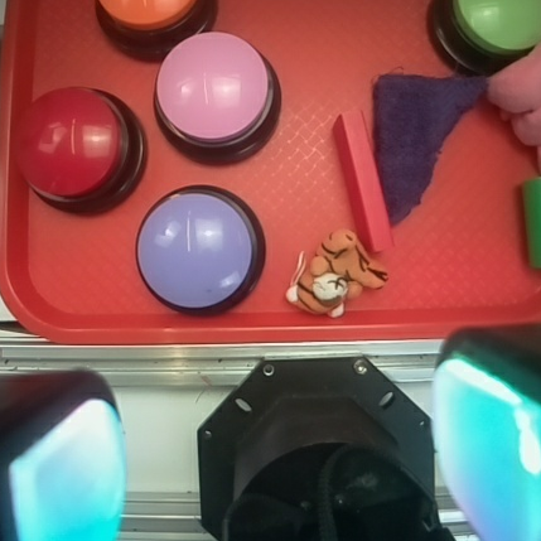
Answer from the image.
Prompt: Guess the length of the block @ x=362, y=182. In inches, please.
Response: I'd put the block @ x=362, y=182 at 3.6 inches.

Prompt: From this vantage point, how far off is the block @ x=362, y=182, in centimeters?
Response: Roughly 26.1 centimeters.

